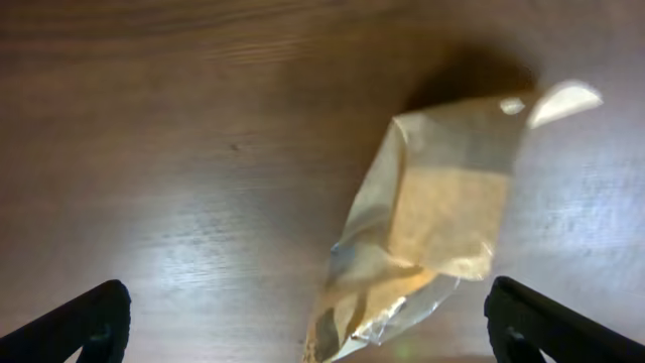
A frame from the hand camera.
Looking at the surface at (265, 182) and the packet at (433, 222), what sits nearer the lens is the packet at (433, 222).
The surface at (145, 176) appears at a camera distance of 23.4 centimeters.
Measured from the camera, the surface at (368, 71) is 19.7 centimeters away.
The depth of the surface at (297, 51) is 19.5 centimeters.
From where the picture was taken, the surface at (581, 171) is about 21.3 centimeters away.
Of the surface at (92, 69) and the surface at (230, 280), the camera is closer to the surface at (92, 69).
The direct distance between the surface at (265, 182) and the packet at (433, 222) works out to 12.6 centimeters.
